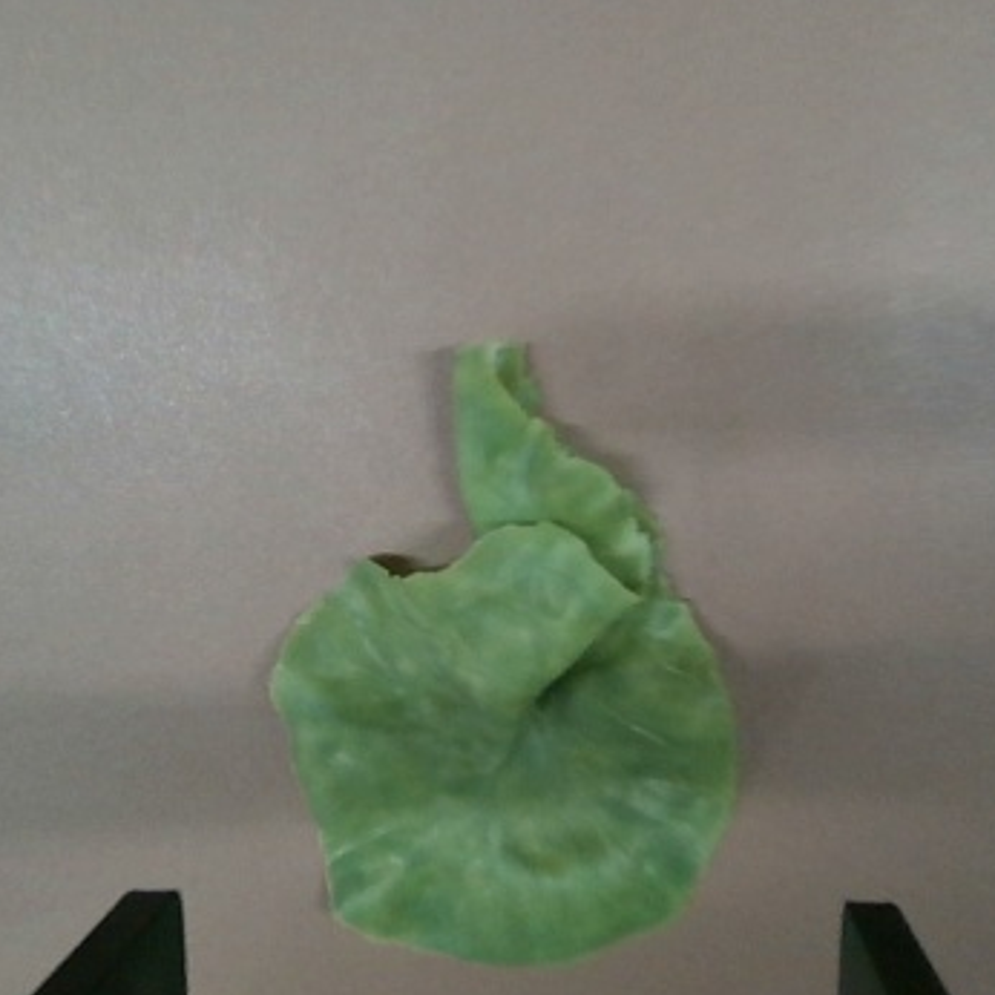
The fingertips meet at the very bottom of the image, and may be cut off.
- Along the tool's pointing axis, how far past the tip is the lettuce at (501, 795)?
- ~10.0 centimetres
